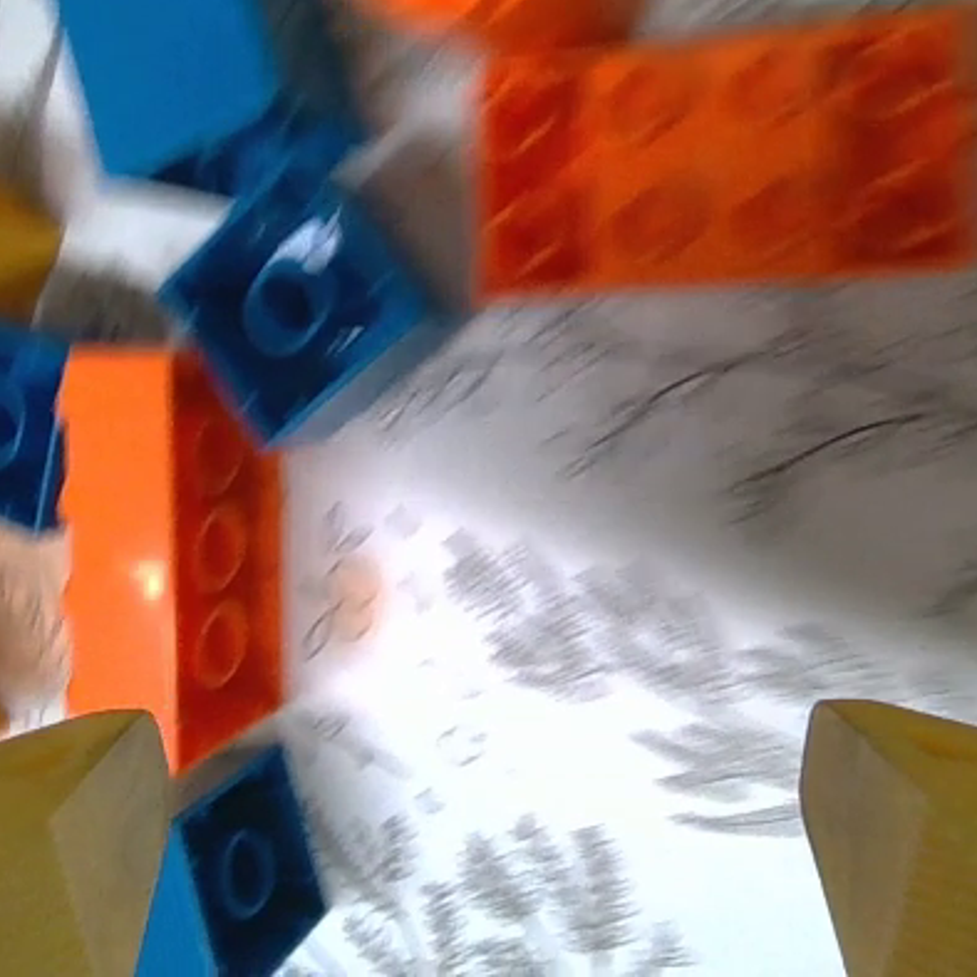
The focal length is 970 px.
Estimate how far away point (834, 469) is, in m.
0.139
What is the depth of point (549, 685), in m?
0.155
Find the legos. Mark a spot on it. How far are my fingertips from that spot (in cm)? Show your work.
Where the fingertips would meet: at (485, 750), depth ≈ 9.3 cm
Legos: at (740, 147), depth ≈ 12.2 cm
Ahead = object depth - fingertip depth = 12.2 - 9.3 = 2.9 cm
Right of the fingertips ≈ 3.2 cm
Down from the fingertips ≈ -6.5 cm
Total distance = √(ahead² + right² + down²) = √(2.9² + 3.2² + (-6.5)²) = 7.8 cm
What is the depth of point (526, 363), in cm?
15.4
